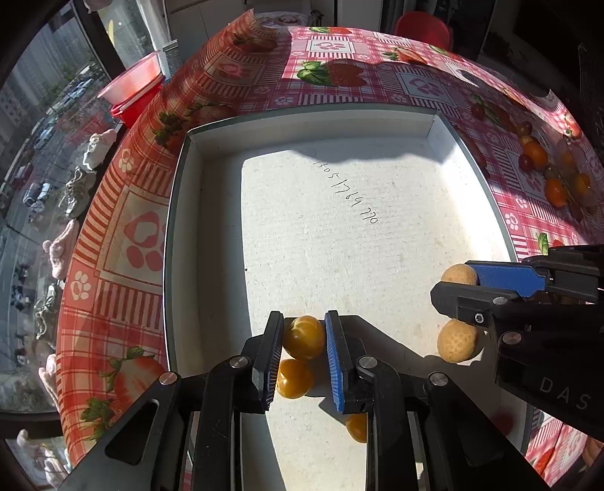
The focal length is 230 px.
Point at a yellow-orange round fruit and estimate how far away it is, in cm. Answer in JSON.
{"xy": [304, 337], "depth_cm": 10.8}
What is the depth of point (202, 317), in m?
0.132
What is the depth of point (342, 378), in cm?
7.3
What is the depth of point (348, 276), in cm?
13.8
